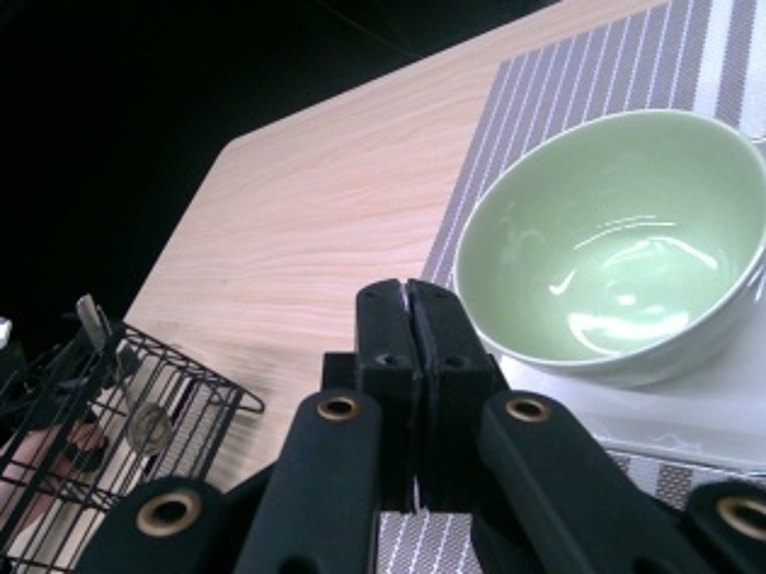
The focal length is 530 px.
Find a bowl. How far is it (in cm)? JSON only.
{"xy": [621, 226], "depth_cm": 25.7}
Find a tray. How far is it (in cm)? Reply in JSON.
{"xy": [755, 417], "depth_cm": 19.8}
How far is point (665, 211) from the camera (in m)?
0.241
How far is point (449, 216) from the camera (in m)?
0.378
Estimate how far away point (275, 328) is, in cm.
45.4
